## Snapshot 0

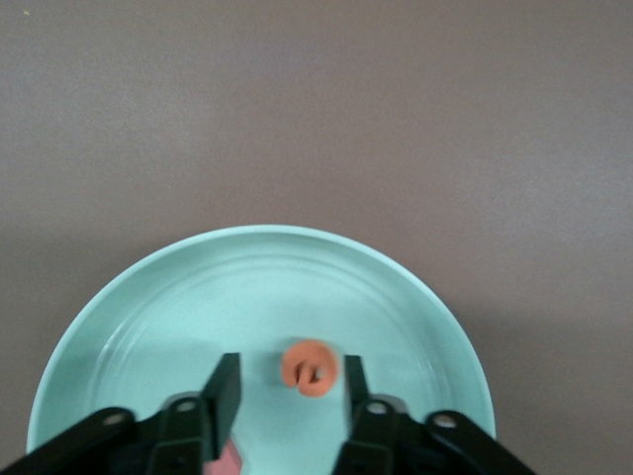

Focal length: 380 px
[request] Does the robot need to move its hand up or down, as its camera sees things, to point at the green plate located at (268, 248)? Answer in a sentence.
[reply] In my own camera frame, to point at the green plate located at (268, 248) I have to go up.
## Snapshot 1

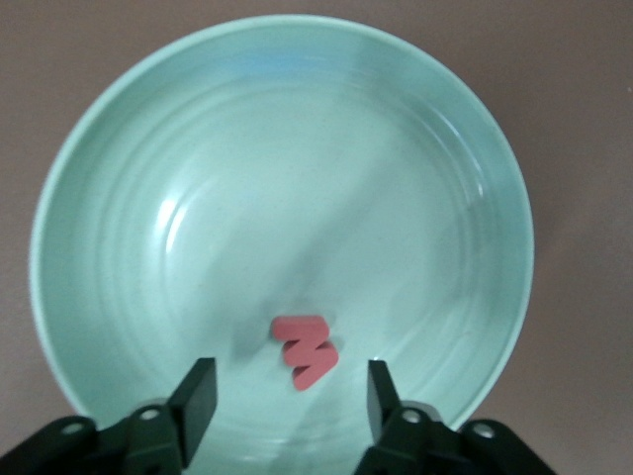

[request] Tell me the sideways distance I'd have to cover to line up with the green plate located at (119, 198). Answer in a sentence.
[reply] Compared with the fingertips, the green plate located at (119, 198) sits off to the side by 2.6 in to the left.
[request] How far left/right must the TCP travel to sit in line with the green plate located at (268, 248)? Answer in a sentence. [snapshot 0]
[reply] The lateral move that lines the hand up with the green plate located at (268, 248) is 0.4 in to the left.
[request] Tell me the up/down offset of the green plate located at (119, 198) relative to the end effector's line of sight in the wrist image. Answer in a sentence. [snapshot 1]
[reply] In tool coordinates, the vertical delta from the gripper's pointing axis to the green plate located at (119, 198) is 3.0 in up.
